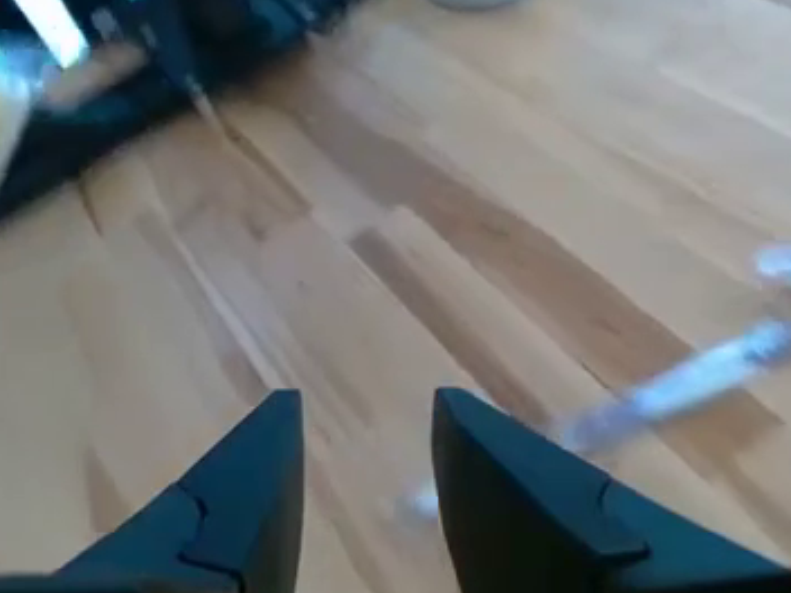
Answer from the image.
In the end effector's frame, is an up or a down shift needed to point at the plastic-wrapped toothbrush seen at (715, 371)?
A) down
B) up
A)
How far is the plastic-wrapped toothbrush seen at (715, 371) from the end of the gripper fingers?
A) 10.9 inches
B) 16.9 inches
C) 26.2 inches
A)
